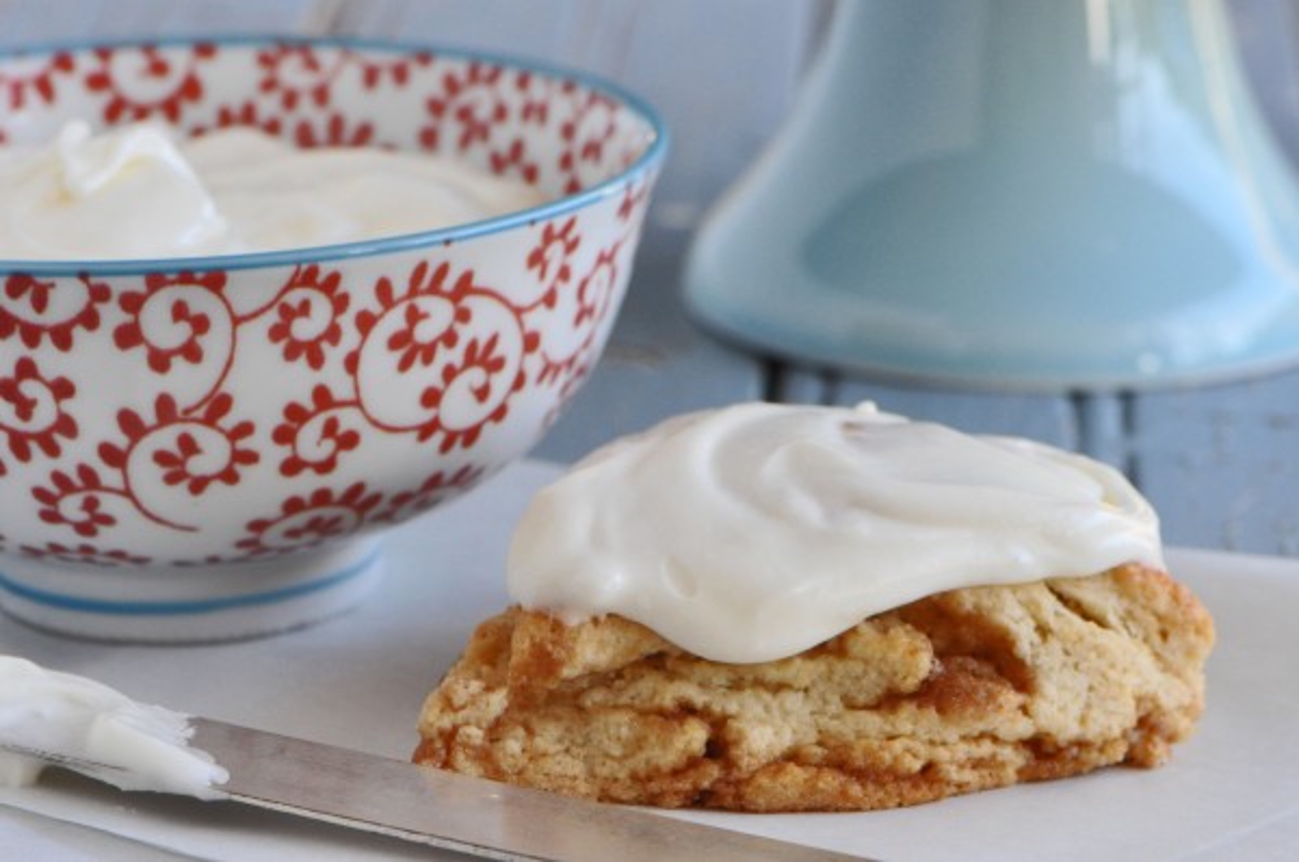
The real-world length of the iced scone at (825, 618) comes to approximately 83 mm.
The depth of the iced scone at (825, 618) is 372 mm.
